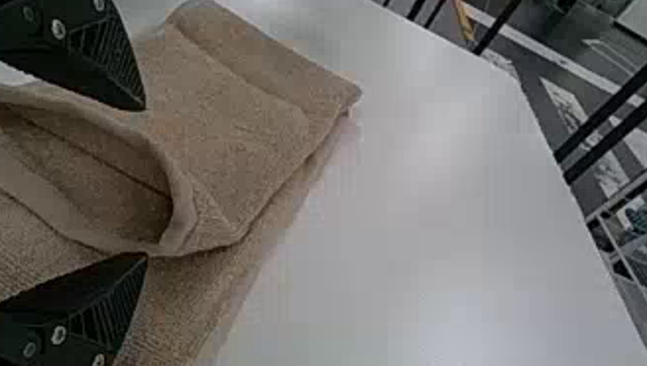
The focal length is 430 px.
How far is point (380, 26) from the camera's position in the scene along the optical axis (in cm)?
64.3

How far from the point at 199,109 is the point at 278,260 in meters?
0.127

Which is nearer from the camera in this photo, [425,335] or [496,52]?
[425,335]

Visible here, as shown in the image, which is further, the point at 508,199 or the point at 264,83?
the point at 508,199

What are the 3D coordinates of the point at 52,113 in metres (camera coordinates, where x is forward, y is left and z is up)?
(0.231, 0.153, 0.039)

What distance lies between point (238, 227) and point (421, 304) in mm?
134

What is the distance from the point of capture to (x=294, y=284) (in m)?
0.254

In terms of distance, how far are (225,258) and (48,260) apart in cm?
8.4

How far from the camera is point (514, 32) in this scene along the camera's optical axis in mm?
4840

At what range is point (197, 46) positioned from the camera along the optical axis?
357mm

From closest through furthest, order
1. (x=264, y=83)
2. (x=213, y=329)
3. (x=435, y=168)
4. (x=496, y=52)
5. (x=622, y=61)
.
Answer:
(x=213, y=329) < (x=264, y=83) < (x=435, y=168) < (x=496, y=52) < (x=622, y=61)

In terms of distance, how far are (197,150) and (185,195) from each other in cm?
8.1

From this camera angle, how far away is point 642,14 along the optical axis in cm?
626.5

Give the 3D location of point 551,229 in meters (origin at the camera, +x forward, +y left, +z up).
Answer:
(0.432, -0.224, -0.046)

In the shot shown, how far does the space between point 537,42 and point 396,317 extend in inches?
216.45

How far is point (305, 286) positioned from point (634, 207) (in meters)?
2.653

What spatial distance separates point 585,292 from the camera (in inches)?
14.95

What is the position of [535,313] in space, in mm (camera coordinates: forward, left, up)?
(331, -160, -99)

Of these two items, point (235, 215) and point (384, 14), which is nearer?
point (235, 215)

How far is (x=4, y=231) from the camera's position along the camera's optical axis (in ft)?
0.622

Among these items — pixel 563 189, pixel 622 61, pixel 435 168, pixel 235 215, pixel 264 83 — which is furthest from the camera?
pixel 622 61

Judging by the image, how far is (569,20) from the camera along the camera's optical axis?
23.057 feet

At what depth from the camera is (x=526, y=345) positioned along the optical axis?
30.3cm
